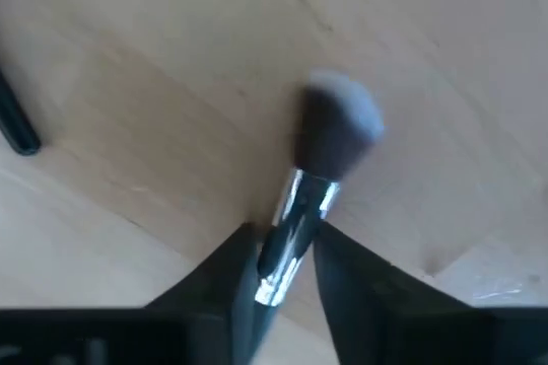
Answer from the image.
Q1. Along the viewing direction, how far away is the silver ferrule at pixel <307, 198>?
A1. around 10.1 centimeters

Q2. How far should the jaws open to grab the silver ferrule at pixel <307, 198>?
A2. around 1.2 centimeters

